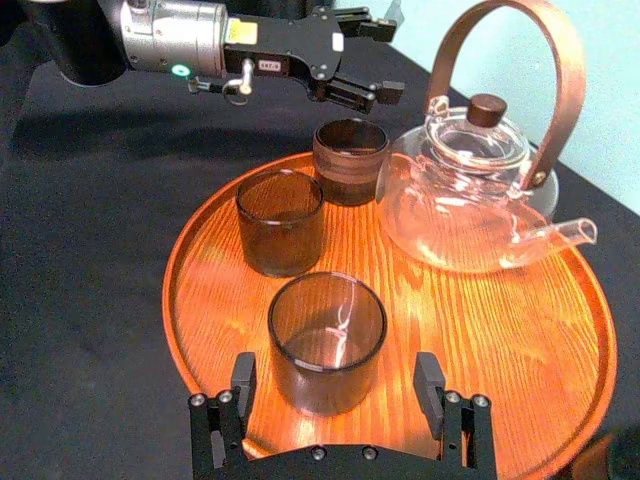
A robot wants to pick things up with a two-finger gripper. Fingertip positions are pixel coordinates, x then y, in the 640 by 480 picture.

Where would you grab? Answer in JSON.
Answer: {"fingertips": [[253, 340], [397, 347]]}

